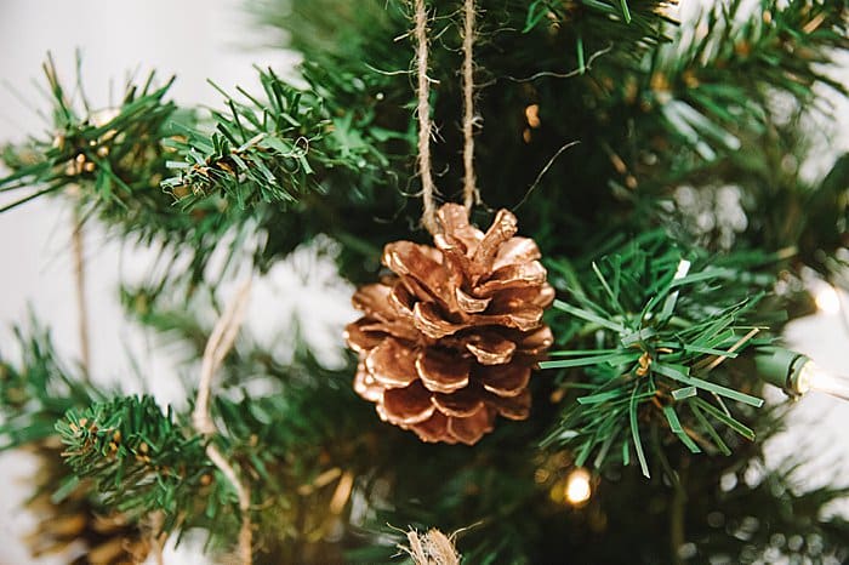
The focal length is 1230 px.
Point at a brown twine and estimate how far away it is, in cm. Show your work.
Position in the image: (81, 291)
Edges: (75, 207), (86, 378)
Size in pixels = sqrt((86 - 75)^2 + (378 - 207)^2) = 171 px
Real size ≈ 6.0 cm
Depth = focal length * real size / size in pixels = 1230 * 6.0 / 171 = 43.2 cm
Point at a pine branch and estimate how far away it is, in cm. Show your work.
Position in the image: (654, 348)
Edges: (581, 464), (710, 256)
Size in pixels = sqrt((710 - 581)^2 + (464 - 256)^2) = 245 px
Real size ≈ 6.2 cm
Depth = focal length * real size / size in pixels = 1230 * 6.2 / 245 = 31.1 cm
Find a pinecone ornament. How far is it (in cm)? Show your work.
Position in the image: (453, 330)
Edges: (411, 429), (503, 211)
Size in pixels = sqrt((503 - 411)^2 + (429 - 211)^2) = 237 px
Real size ≈ 6.2 cm
Depth = focal length * real size / size in pixels = 1230 * 6.2 / 237 = 32.2 cm
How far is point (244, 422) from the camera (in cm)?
36.7
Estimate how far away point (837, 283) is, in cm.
38.1
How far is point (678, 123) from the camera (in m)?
0.369
